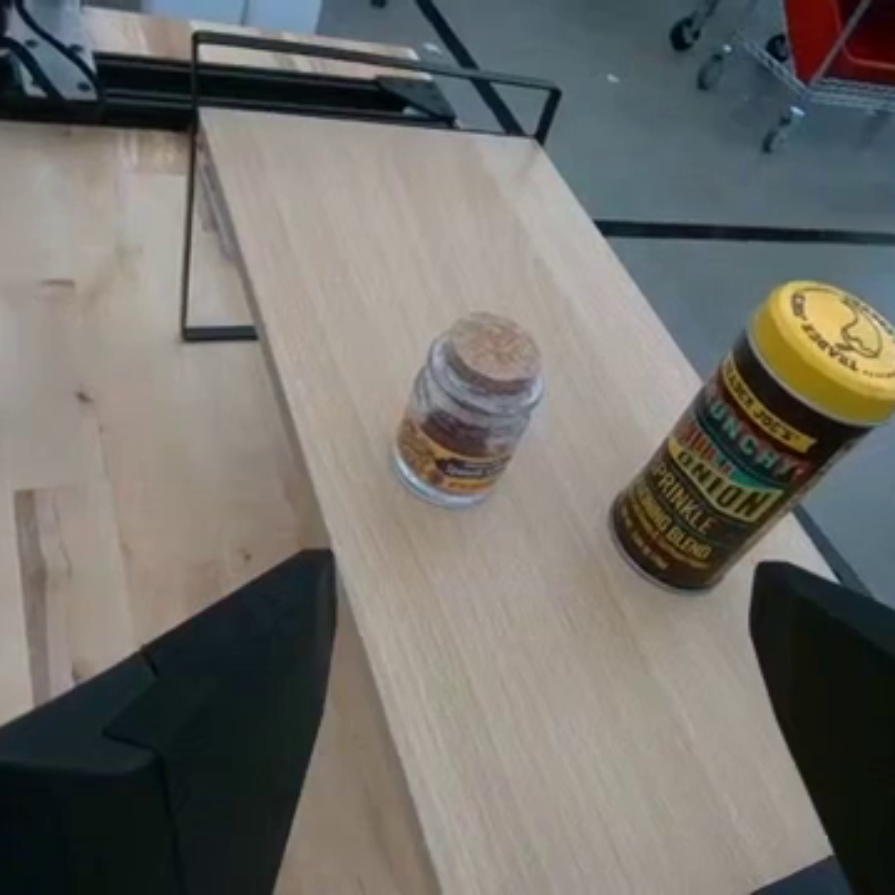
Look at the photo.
To pass between the cork-lidded jar seen at (x=471, y=411) and the yellow-lidded jar seen at (x=757, y=433) without going around either, which side of the yellow-lidded jar seen at (x=757, y=433) should the fingers skim past, right or left? Answer: left
If this photo were printed on thin paper and viewed through the back against a light, would the cork-lidded jar seen at (x=471, y=411) appear to the left or right of the yellow-lidded jar seen at (x=757, y=433)? Answer: right
